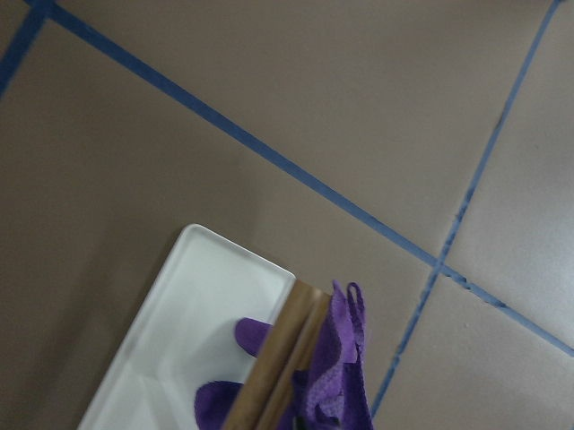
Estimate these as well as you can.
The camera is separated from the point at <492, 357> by 45 centimetres.
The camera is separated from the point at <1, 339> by 26 centimetres.
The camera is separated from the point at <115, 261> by 28 centimetres.
